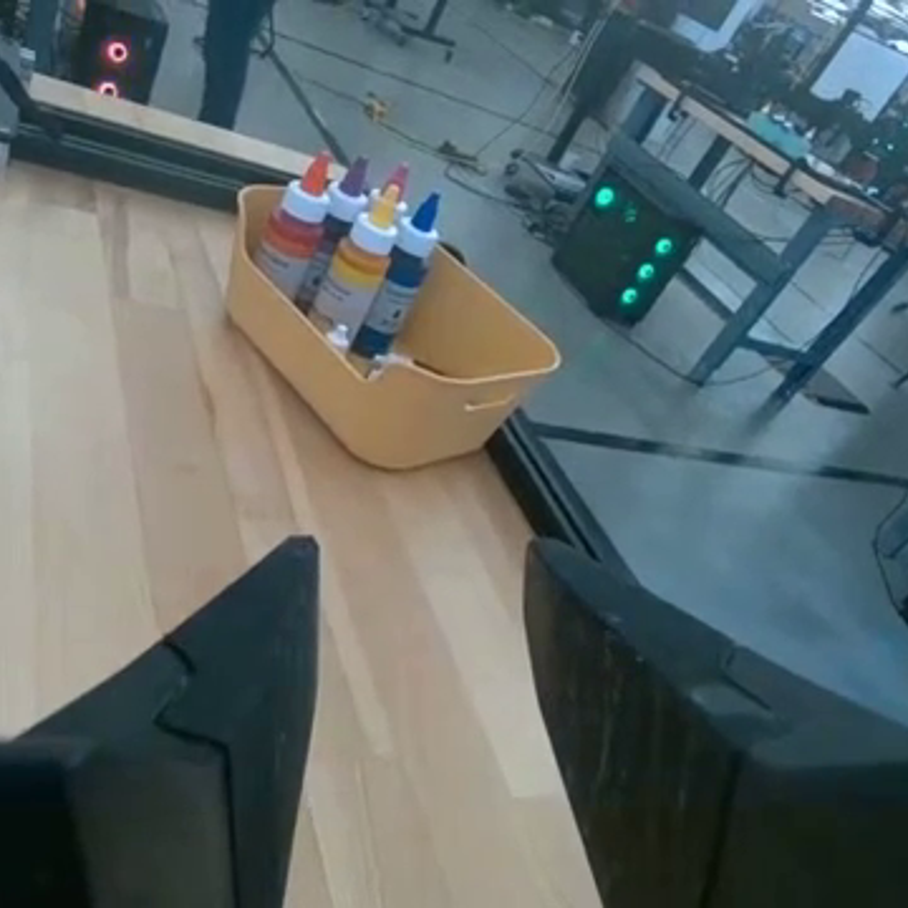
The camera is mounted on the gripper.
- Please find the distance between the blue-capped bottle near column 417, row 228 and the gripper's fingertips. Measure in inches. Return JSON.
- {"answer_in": 17.6}
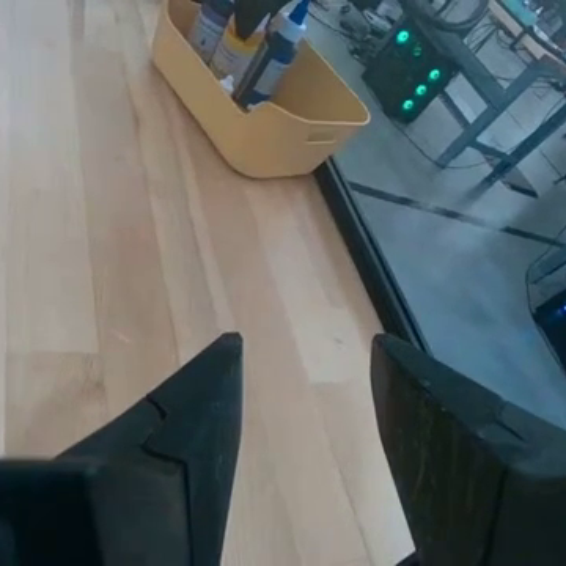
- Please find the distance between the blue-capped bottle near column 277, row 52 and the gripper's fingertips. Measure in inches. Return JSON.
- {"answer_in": 17.0}
